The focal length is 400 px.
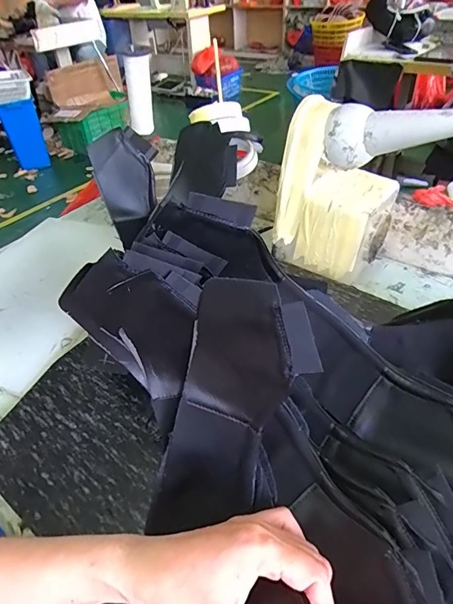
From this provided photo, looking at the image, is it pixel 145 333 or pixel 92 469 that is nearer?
pixel 145 333

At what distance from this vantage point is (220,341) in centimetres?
27.4

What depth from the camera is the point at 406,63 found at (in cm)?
156.6

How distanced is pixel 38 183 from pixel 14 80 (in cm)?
60.8

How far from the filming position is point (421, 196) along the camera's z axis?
0.510m

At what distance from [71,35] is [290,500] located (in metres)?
2.288

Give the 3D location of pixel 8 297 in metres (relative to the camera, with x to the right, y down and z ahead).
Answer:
(-0.284, -0.006, 0.514)

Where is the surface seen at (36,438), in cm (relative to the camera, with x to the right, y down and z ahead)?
(-18.0, 12.9, 37.5)

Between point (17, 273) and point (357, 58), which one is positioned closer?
point (17, 273)

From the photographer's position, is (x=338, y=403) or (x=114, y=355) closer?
(x=114, y=355)

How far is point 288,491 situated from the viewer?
30.1 cm

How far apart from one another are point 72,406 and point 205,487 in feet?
0.550

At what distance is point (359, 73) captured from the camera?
1584 mm

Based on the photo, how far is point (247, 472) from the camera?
29.7 cm

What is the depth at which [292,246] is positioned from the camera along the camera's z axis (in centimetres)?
53.7

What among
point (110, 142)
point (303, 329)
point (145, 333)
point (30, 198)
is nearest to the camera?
point (303, 329)

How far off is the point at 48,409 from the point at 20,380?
6.4 cm

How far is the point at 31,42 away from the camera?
5.928ft

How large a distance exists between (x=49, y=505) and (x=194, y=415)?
151 mm

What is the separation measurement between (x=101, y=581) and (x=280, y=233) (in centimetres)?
41.8

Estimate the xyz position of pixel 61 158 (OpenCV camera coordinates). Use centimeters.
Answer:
(-109.0, -95.1, 260.8)

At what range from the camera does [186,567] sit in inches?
8.89

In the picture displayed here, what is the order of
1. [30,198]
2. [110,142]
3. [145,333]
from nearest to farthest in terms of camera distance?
[145,333], [110,142], [30,198]
